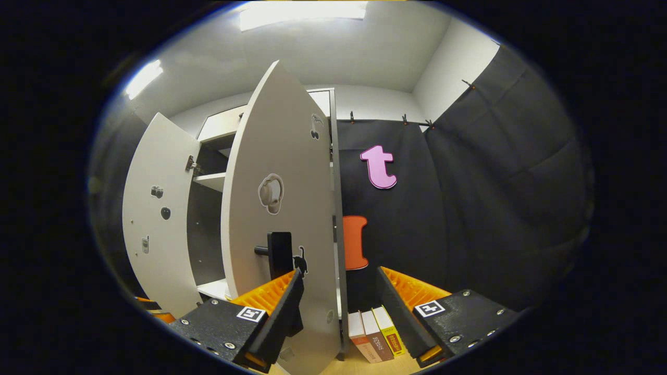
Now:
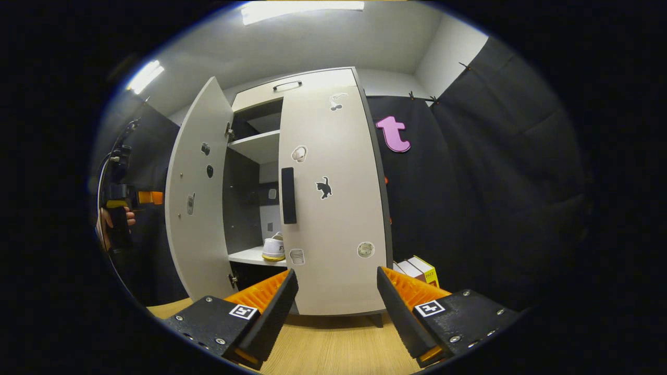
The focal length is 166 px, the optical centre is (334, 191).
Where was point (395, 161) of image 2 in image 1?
[378, 199]
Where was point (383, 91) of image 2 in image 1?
[374, 113]
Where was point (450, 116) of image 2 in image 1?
[445, 145]
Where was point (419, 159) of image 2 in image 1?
[405, 197]
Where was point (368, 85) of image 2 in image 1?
[359, 106]
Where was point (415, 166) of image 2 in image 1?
[400, 206]
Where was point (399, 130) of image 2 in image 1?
[386, 162]
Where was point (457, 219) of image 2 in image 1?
[440, 263]
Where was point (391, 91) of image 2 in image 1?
[383, 113]
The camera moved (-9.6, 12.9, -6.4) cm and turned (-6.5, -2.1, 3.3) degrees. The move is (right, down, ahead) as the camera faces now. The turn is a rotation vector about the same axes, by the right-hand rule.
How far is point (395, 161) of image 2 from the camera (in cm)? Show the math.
In image 1: (378, 199)
Lens distortion: too large to triangulate
Depth by eye ≈ 87.8 cm
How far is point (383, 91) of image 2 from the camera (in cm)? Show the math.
In image 1: (374, 113)
Lens distortion: too large to triangulate
Depth by eye ≈ 160.8 cm
